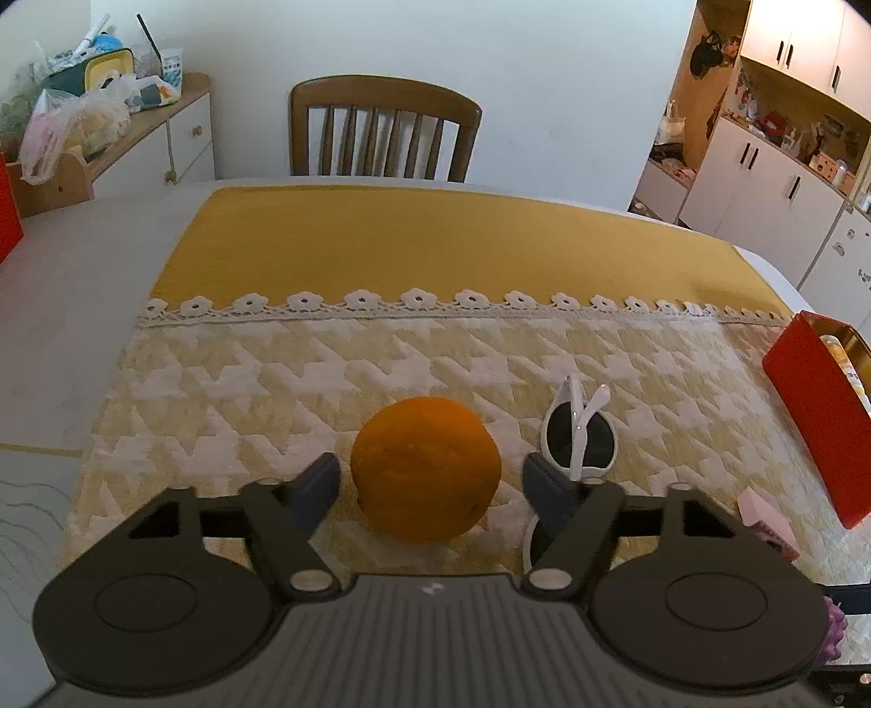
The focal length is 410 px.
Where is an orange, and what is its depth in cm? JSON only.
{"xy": [424, 461], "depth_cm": 12.1}
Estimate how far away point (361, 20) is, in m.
0.682
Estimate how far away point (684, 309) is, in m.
0.308
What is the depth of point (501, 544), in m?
0.156
